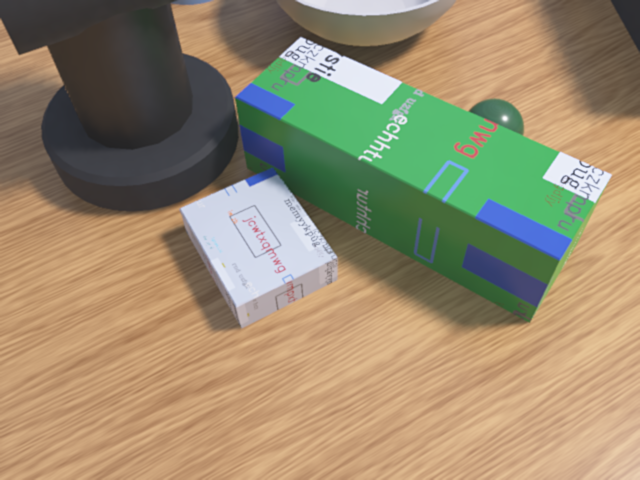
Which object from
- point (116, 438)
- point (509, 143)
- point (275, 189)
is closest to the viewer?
point (116, 438)

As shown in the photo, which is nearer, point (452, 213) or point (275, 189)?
point (452, 213)

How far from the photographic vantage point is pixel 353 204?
0.43 metres

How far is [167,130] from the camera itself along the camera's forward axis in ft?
1.47

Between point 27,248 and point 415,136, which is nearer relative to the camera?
point 415,136

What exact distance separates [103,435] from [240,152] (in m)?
0.22

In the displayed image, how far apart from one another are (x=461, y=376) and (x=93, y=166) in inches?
10.55

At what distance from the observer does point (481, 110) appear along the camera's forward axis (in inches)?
17.86

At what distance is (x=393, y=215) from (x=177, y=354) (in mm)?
154

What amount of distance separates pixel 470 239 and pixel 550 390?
0.317 feet

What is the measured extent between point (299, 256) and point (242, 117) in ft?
0.34

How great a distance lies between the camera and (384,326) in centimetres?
40.6

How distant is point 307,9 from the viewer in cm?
49.4

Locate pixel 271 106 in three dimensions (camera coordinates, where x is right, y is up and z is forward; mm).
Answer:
(-30, 83, 419)

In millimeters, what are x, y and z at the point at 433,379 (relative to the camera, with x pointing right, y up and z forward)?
(65, -80, 386)

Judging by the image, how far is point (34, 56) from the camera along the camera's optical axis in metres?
0.56

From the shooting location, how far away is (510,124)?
0.45 m

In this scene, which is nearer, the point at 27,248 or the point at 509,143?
the point at 509,143

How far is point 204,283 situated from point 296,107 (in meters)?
0.12

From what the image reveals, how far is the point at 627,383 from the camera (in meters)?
0.38

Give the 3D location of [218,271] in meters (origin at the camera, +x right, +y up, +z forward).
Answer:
(-0.060, -0.019, 0.400)

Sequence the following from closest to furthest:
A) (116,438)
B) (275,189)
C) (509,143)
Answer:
(116,438) → (509,143) → (275,189)

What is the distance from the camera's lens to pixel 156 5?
0.38 metres
